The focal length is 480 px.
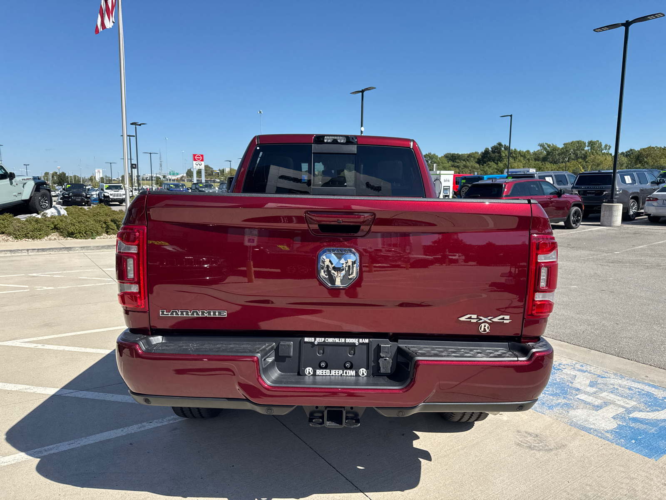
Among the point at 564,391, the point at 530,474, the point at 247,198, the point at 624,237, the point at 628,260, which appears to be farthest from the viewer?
the point at 624,237

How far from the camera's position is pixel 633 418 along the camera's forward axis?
378 centimetres

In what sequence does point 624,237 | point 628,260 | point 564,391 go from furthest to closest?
1. point 624,237
2. point 628,260
3. point 564,391

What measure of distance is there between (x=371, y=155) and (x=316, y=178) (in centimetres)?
51

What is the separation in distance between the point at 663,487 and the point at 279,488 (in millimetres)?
2333

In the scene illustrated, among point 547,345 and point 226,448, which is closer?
point 547,345

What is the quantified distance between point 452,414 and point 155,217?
2.58 metres

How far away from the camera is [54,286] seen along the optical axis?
852 cm

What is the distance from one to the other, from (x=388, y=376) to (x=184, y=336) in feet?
3.64

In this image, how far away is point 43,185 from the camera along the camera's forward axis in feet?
65.6

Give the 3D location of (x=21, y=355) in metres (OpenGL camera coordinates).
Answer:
(-3.35, -1.13, -5.11)

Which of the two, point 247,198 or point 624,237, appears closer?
point 247,198

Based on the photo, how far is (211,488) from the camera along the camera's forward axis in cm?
284

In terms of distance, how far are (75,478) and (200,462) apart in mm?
748

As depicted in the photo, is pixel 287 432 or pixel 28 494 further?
pixel 287 432

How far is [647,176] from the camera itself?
21.7 meters

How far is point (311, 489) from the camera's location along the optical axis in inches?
112

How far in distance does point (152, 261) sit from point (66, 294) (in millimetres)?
6518

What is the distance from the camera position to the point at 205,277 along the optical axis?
8.04 ft

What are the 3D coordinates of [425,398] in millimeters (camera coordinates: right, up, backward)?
(478, -764, -2461)

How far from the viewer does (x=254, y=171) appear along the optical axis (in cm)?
405

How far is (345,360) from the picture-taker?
2.55 meters

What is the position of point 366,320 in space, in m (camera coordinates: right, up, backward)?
(0.18, -0.37, -2.51)
